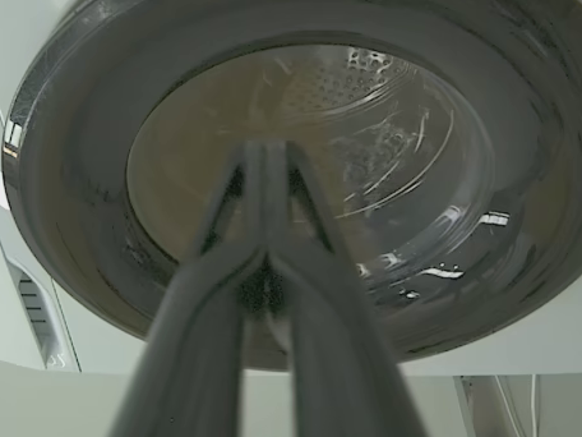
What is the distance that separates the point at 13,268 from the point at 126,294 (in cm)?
12.2

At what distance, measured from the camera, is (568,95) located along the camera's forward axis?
427 millimetres

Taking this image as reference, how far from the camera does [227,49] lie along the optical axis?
0.406m

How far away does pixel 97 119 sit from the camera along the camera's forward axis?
0.437m

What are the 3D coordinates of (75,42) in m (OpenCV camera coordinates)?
(-0.133, -0.107, 0.368)

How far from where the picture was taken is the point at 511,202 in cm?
53.2

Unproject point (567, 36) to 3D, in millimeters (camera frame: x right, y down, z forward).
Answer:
(171, -113, 390)

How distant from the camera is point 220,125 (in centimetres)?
53.4

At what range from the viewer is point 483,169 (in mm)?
537

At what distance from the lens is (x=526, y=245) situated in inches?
22.09

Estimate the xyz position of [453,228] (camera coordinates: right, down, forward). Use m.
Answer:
(0.146, 0.007, 0.595)

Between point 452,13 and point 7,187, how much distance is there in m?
0.346

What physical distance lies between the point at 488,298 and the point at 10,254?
1.478ft

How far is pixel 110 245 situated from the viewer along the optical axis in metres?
0.552

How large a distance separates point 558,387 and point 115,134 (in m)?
1.040

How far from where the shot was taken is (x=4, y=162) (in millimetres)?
453

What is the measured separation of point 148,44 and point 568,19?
26.0 cm
